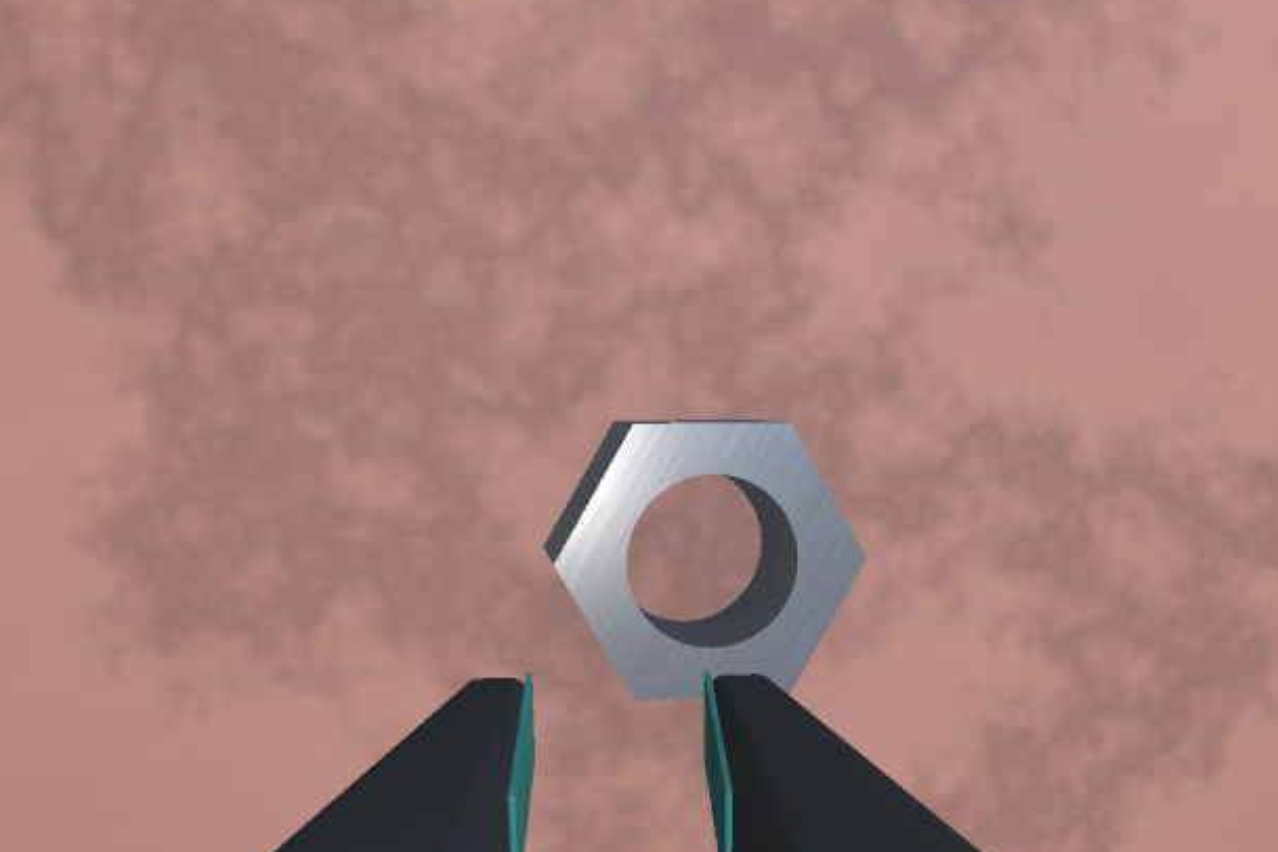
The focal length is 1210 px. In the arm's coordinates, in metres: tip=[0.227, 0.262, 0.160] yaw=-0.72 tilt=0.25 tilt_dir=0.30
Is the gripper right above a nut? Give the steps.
Nut: pixel (781, 580)
Going straight down, the gripper lands at: (563, 609)
Error right in the picture ≈ 0.031 m
Error up in the picture ≈ 0.006 m
Picture right, in the arm's axes = (cos(yaw), sin(yaw)) = (cos(-0.72), sin(-0.72)) = (0.752, -0.659)
Picture up, in the arm's axes = (-sin(yaw), cos(yaw)) = (0.659, 0.752)
Move = error right × picture right + error up × picture up = 0.031 × (0.752, -0.659) + 0.006 × (0.659, 0.752) = (0.027, -0.016) m
Goal = tip + move = (0.227, 0.262) + (0.027, -0.016) = (0.254, 0.246) m
Distance to move = √(0.027² + (-0.016)²) = 0.031 m
Lined up (within 0.02 m)? 0.031 ≥ 0.02, so no
